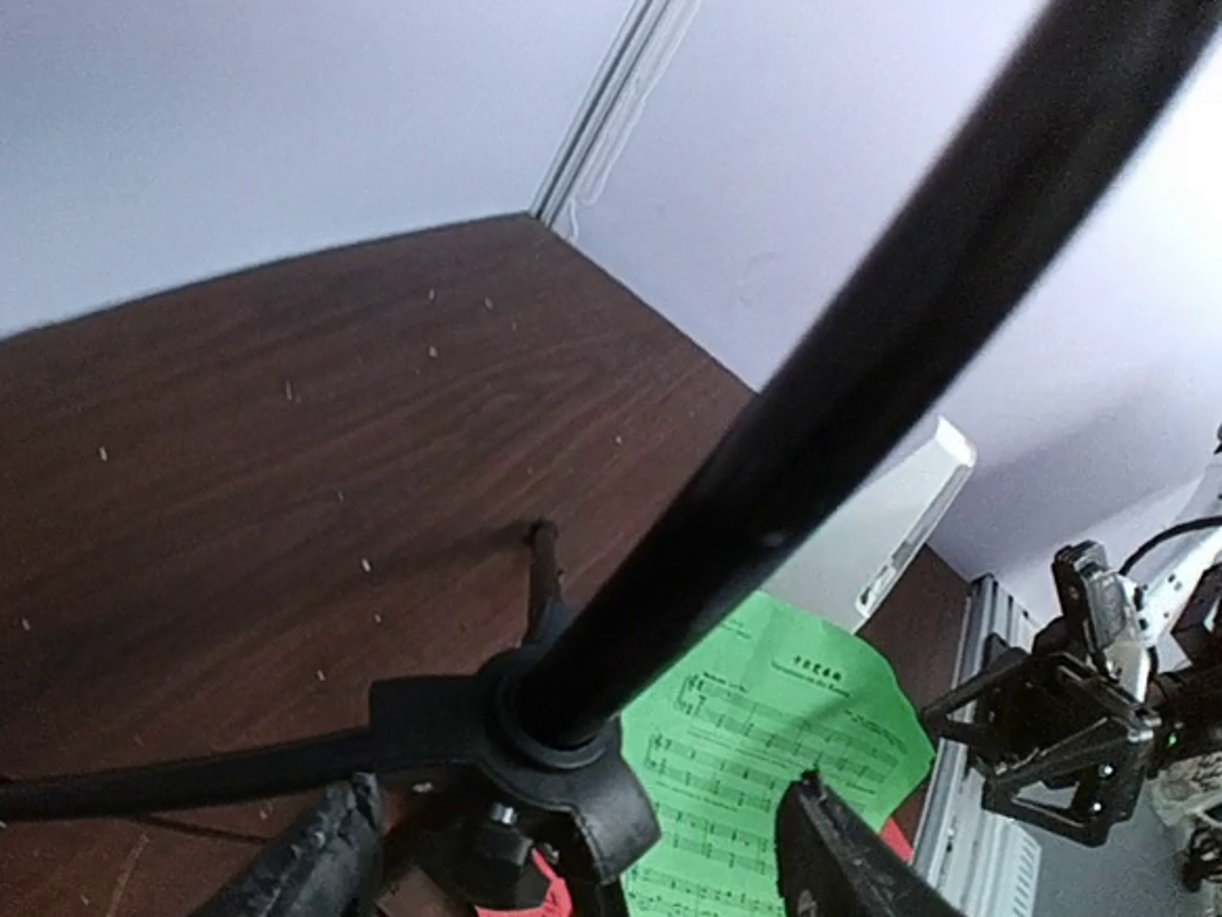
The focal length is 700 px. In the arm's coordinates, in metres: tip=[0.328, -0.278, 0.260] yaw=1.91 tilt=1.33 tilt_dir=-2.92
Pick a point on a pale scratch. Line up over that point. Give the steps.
Pale scratch: pixel (126, 871)
Where the gripper would land: (480, 889)
Error right in the image ~ -0.107 m
Error up in the image ~ 0.019 m
Image right, in the arm's axes = (cos(yaw), sin(yaw)) = (cos(1.91), sin(1.91)) = (-0.333, 0.943)
Image up, in the arm's axes = (-sin(yaw), cos(yaw)) = (-0.943, -0.333)
Move = error right * image right + error up * image up = -0.107 * (-0.333, 0.943) + 0.019 * (-0.943, -0.333) = (0.018, -0.107) m
Target = tip + move = (0.328, -0.278) + (0.018, -0.107) = (0.346, -0.385) m
Length of the move = sqrt(0.018**2 + (-0.107)**2) = 0.109 m
Lined up before the move (within 0.02 m)? 0.109 >= 0.02, so no
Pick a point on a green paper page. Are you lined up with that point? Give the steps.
Green paper page: pixel (783, 694)
Where the gripper would land: (480, 889)
Error right in the image ~ 0.226 m
Error up in the image ~ 0.180 m
Image right, in the arm's axes = (cos(yaw), sin(yaw)) = (cos(1.91), sin(1.91)) = (-0.333, 0.943)
Image up, in the arm's axes = (-sin(yaw), cos(yaw)) = (-0.943, -0.333)
Move = error right * image right + error up * image up = 0.226 * (-0.333, 0.943) + 0.180 * (-0.943, -0.333) = (-0.245, 0.153) m
Target = tip + move = (0.328, -0.278) + (-0.245, 0.153) = (0.083, -0.125) m
Length of the move = sqrt((-0.245)**2 + 0.153**2) = 0.289 m
Lined up (within 0.02 m)? 0.289 >= 0.02, so no
